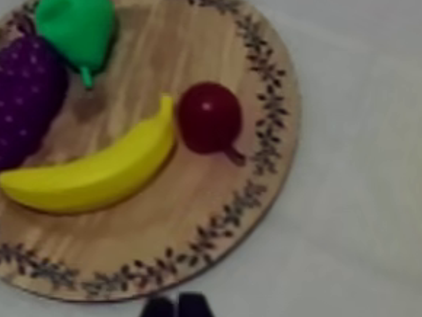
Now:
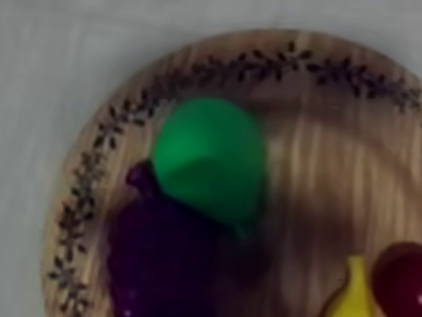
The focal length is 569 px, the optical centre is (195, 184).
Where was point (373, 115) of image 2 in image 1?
[201, 16]
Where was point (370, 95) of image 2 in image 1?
[201, 4]
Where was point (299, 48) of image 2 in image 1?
out of view
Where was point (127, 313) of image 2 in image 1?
out of view
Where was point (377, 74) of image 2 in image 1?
out of view
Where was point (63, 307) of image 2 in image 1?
out of view
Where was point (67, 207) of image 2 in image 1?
out of view
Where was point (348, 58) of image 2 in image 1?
out of view
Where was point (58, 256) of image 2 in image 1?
out of view
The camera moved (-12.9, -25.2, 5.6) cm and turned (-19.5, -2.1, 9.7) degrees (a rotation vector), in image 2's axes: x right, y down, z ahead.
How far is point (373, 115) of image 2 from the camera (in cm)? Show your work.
Same point in image 1: (201, 16)
Lens distortion: too large to triangulate
Depth by eye ~ 34.4 cm
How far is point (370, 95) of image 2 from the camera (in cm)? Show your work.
Same point in image 1: (201, 4)
Lens distortion: too large to triangulate
Depth by eye ~ 34.4 cm
